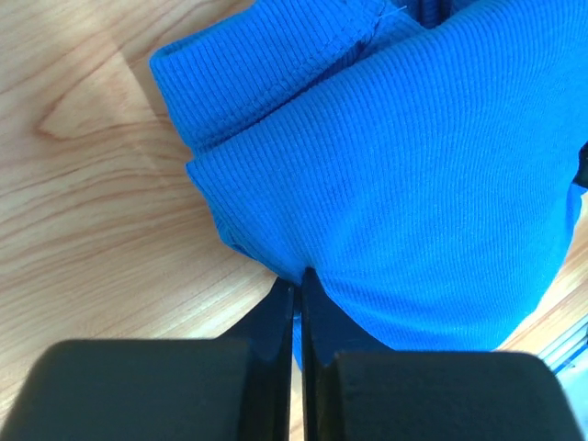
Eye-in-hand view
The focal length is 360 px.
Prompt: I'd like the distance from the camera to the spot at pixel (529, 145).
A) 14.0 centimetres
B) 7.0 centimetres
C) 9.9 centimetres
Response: A

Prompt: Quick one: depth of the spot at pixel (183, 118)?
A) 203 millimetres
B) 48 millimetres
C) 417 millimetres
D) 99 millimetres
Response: D

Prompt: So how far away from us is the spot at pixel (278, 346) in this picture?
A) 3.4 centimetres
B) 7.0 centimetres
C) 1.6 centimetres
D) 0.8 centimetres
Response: B

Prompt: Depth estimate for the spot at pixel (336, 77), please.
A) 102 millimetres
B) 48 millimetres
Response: A

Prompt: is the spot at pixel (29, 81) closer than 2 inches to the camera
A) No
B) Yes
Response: A

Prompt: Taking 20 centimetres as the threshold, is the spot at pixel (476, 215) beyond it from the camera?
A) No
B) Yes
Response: A

